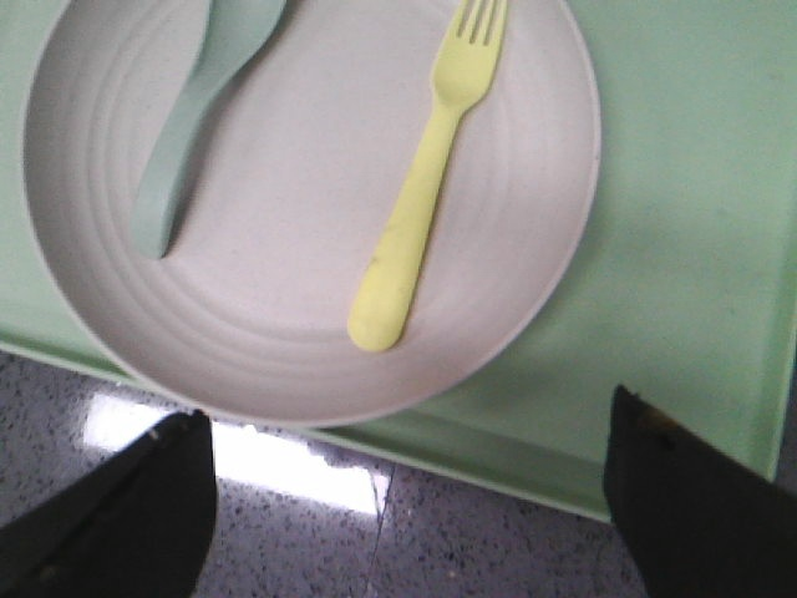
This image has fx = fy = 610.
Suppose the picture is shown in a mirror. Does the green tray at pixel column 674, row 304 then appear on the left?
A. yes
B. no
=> A
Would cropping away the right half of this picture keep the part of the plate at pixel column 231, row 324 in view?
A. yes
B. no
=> A
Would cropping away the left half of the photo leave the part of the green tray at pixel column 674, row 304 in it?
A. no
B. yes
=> B
